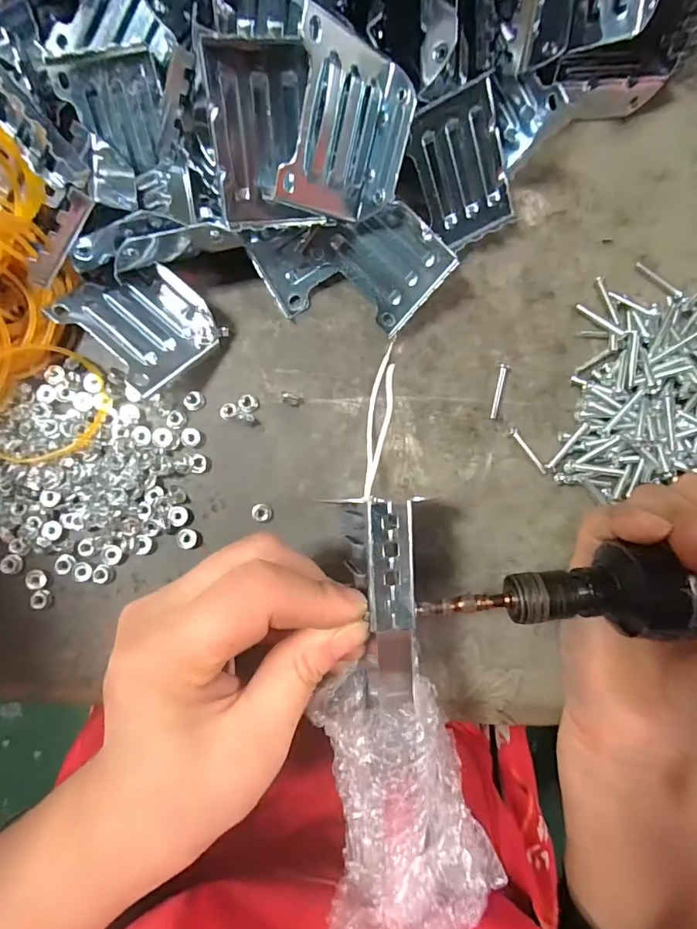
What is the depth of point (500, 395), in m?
0.230
